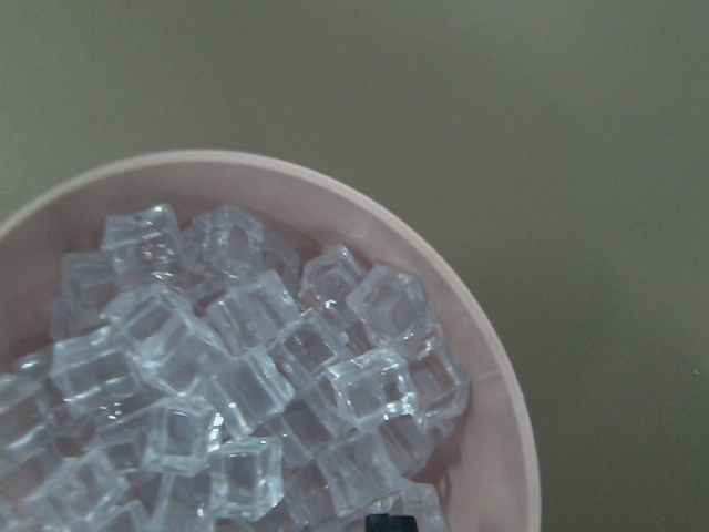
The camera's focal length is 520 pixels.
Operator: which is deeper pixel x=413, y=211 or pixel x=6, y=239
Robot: Pixel x=413, y=211 is deeper.
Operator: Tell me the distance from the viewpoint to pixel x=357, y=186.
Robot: Depth: 24.3cm.
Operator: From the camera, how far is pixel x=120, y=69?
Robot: Roughly 26.0cm.
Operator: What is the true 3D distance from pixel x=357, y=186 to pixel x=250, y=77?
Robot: Around 7.6cm.
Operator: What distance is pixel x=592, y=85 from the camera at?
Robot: 23.5cm.
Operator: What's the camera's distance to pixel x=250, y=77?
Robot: Roughly 25.3cm.
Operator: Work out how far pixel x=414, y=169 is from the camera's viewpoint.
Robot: Its depth is about 24.1cm.
